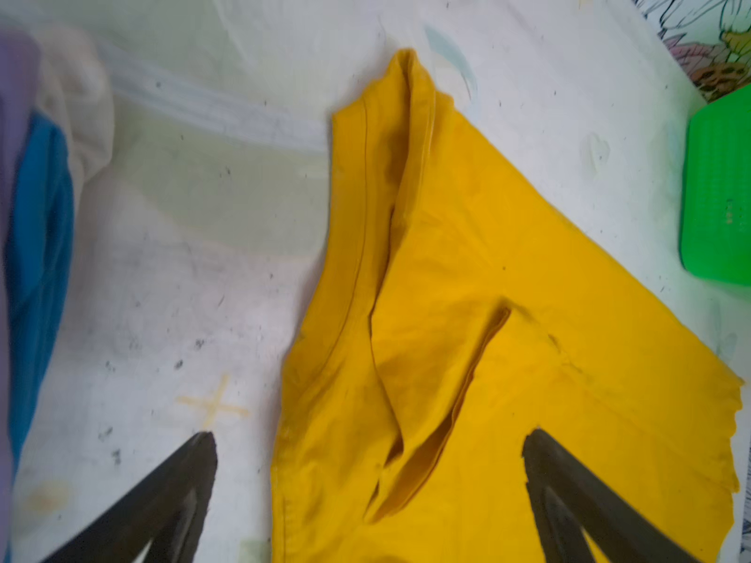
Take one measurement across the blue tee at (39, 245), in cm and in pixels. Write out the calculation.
Real size ≈ 9.7 cm
Edges: (12, 449), (55, 125)
Apparent size = √((55 − 12)² + (449 − 125)²) = 327 px
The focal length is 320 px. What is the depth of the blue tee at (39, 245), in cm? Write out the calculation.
Distance from the camera = focal length × real size / apparent size = 320 × 9.7 / 327 = 9.5 cm
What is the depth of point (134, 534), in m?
0.064
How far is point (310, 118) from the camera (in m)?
0.175
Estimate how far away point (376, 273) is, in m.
0.181
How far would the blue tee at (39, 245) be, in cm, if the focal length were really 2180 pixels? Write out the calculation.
Distance from the camera = focal length × real size / apparent size = 2180 × 9.7 / 327 = 64.7 cm
